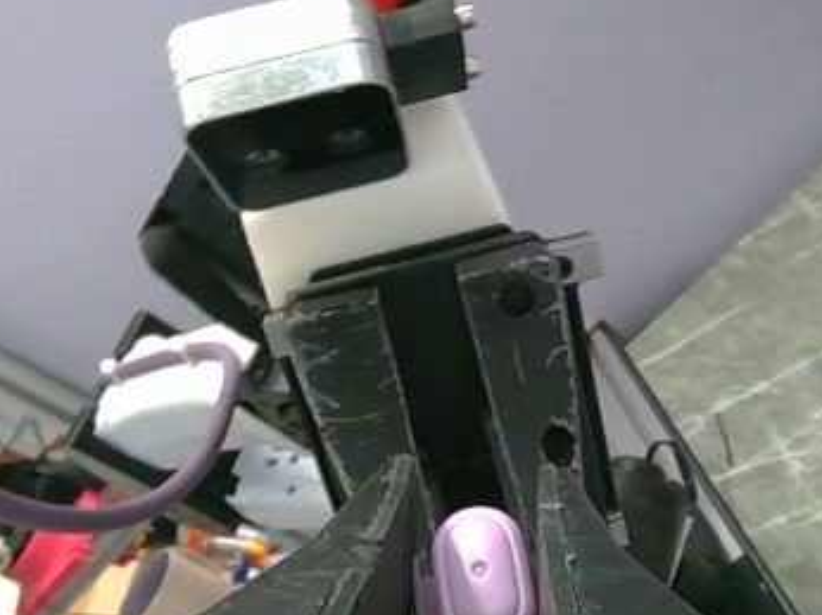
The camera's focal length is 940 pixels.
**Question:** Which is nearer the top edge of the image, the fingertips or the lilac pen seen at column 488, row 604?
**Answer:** the fingertips

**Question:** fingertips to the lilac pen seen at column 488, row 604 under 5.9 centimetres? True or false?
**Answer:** true

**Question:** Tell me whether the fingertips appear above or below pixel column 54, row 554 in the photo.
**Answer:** above

